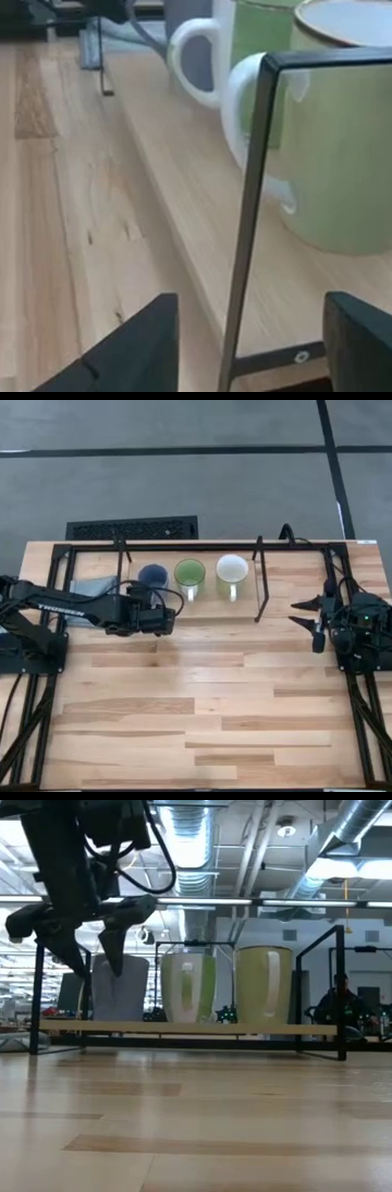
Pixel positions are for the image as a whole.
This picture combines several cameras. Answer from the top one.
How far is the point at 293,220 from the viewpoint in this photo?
0.964ft

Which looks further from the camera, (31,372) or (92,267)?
(92,267)

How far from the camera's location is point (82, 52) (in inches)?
25.50

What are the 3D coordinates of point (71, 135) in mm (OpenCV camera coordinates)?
(-115, -56, 481)

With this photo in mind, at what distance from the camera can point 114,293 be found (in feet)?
1.04

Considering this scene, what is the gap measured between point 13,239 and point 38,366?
11.3cm

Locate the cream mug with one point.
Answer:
(375, 124)

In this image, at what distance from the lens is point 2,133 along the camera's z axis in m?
0.48

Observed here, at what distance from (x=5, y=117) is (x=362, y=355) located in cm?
48.4

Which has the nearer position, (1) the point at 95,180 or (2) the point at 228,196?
(2) the point at 228,196

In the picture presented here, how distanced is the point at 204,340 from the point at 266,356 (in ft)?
0.21

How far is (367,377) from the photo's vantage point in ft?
0.26

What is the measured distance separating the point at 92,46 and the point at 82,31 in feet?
0.20

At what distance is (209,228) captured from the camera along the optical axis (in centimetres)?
30.0

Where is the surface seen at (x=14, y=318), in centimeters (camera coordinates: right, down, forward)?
(-10.6, 7.2, 29.6)

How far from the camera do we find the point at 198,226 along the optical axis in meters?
0.30

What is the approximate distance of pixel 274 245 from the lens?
0.29 m

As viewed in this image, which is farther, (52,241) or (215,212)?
(52,241)
